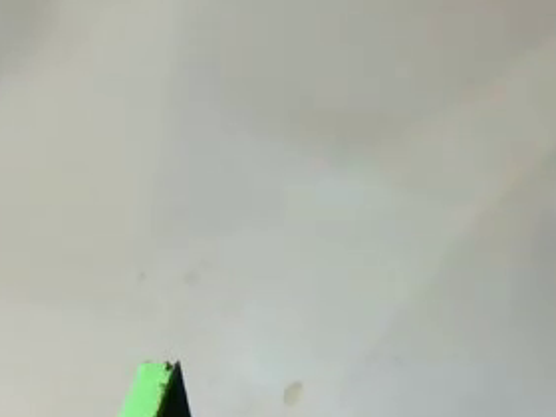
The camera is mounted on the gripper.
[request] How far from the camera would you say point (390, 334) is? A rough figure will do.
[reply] 33 centimetres
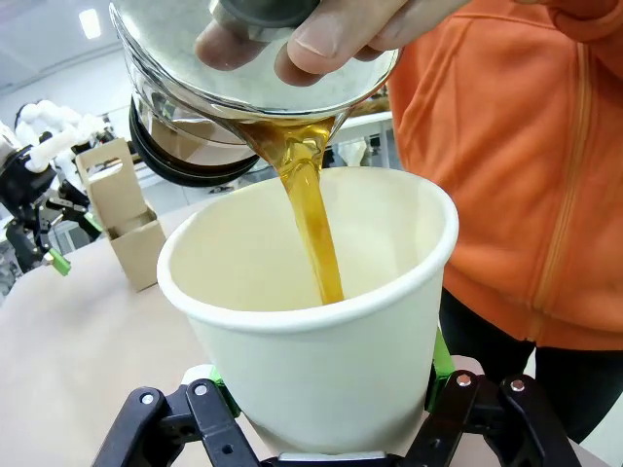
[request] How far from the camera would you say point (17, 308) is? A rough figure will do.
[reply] 52 centimetres
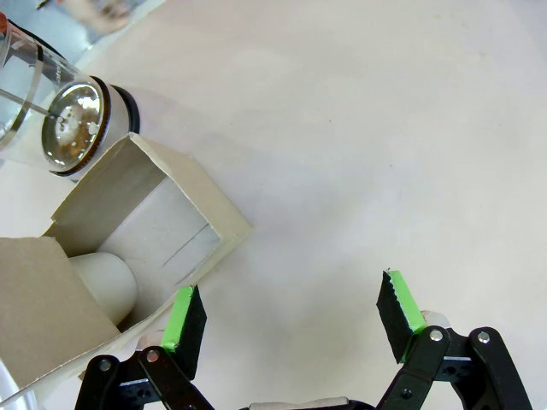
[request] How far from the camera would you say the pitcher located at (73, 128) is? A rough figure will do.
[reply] 19 centimetres
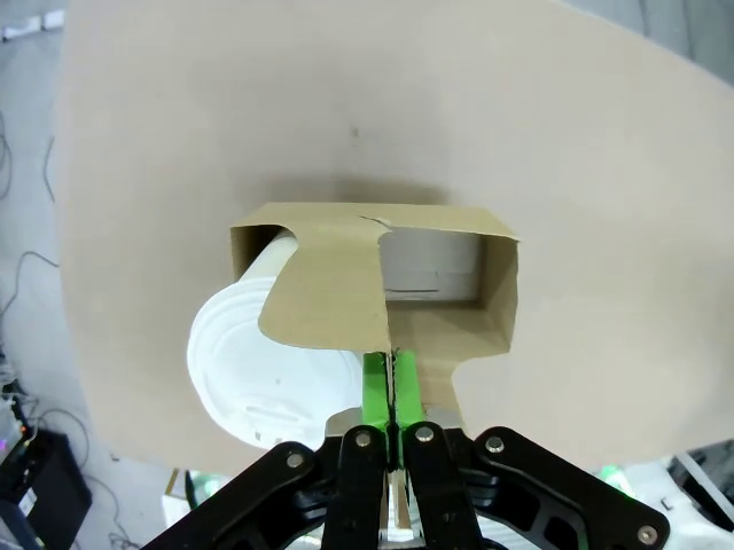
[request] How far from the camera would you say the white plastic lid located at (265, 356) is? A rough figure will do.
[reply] 18 centimetres
